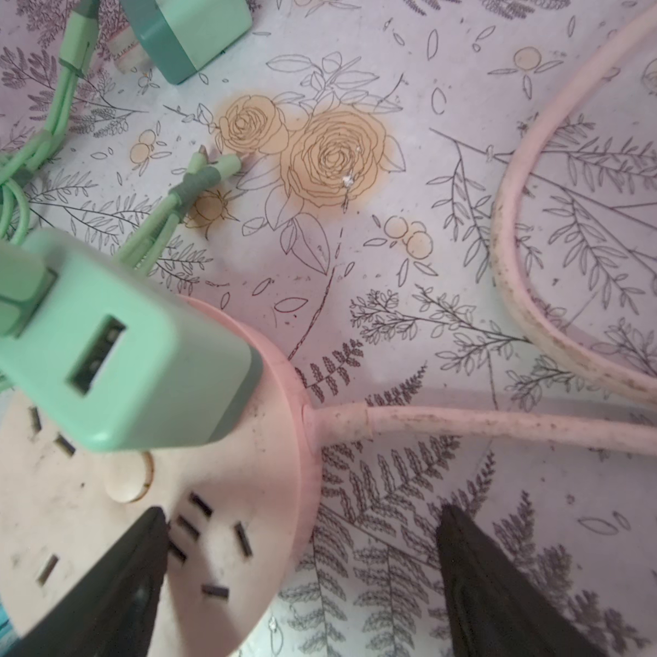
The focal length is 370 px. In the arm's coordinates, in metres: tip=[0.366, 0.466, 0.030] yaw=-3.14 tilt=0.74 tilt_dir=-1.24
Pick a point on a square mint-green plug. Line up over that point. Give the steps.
Square mint-green plug: at (185, 30)
Where the gripper would land: (300, 528)
Offset right in the image: about -0.052 m
Offset up in the image: about 0.170 m
Image right, in the arm's axes = (cos(yaw), sin(yaw)) = (cos(-3.14), sin(-3.14)) = (-1.000, -0.002)
Image up, in the arm's axes = (-sin(yaw), cos(yaw)) = (0.002, -1.000)
Move = offset right * image right + offset up * image up = -0.052 * (-1.000, -0.002) + 0.170 * (0.002, -1.000) = (0.052, -0.170) m
Goal = tip + move = (0.366, 0.466) + (0.052, -0.170) = (0.418, 0.296) m
Length of the move = sqrt(0.052^2 + (-0.170)^2) = 0.178 m
Already lined up (within 0.02 m)? 0.178 >= 0.02, so no
